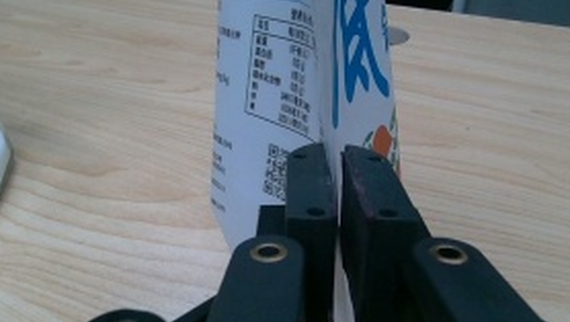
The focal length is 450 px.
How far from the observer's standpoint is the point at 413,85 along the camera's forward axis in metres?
0.320

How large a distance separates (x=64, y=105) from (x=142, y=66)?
0.072 meters

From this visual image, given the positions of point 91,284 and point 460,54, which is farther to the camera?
point 460,54

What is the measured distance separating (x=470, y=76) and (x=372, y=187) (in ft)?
0.908

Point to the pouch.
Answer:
[304, 46]

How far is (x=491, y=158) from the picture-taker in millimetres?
246

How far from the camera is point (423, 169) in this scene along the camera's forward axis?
24.1 centimetres

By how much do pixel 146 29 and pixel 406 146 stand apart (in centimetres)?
28.5

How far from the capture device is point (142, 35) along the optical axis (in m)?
0.412

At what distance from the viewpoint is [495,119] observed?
27.8cm

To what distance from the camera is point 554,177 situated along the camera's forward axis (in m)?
0.230

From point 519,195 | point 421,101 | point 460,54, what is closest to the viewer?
point 519,195

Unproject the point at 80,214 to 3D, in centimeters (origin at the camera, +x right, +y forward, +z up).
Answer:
(-10.1, 22.3, -2.7)

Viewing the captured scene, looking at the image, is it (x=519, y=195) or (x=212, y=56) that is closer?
(x=519, y=195)

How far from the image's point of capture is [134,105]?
310 millimetres

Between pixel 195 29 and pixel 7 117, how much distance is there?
0.598 feet

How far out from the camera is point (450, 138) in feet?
0.863

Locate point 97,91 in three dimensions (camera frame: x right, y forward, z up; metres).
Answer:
(-0.136, 0.329, 0.051)
